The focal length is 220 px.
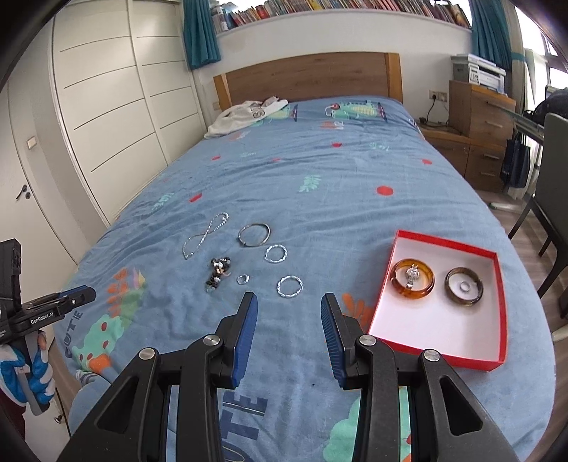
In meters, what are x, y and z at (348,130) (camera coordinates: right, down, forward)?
(0.295, -0.560, 0.965)

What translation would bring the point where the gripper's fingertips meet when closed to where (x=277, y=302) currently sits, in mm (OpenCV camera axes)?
(-19, 55, 196)

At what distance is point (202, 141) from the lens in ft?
4.420

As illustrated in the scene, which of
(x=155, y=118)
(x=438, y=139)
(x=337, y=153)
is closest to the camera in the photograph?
(x=337, y=153)

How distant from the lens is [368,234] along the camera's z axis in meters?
0.402

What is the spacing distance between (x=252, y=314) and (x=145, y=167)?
1629 mm

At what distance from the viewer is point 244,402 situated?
223 mm

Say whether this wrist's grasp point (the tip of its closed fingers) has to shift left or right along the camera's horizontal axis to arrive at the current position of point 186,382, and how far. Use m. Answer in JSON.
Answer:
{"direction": "left", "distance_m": 0.032}

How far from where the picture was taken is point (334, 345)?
8.1cm

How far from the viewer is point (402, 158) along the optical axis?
0.653m

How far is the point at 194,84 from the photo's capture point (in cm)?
157.0

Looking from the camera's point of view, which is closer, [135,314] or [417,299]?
[417,299]

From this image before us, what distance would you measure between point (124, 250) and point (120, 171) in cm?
92.5

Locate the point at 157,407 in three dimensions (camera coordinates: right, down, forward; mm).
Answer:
(-40, 50, 44)

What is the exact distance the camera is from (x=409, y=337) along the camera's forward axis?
9.61 inches

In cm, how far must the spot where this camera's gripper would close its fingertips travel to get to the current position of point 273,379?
17.9

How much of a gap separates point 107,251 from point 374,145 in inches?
41.96

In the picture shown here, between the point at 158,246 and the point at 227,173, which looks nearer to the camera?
the point at 158,246

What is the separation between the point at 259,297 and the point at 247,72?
1.892 m

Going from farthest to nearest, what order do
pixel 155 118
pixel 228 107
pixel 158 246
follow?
pixel 228 107 > pixel 155 118 > pixel 158 246

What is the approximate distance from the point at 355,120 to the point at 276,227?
3.333ft

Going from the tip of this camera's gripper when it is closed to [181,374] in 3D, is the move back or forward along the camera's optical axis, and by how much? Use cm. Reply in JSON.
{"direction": "back", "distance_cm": 7.5}

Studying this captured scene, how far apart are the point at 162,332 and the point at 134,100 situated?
1.582 metres

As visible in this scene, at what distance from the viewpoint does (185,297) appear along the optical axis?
1.195 ft

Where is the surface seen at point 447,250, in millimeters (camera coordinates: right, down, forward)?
(278, 14, 312)

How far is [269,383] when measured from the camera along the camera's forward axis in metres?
0.238

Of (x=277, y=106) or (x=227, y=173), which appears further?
(x=277, y=106)
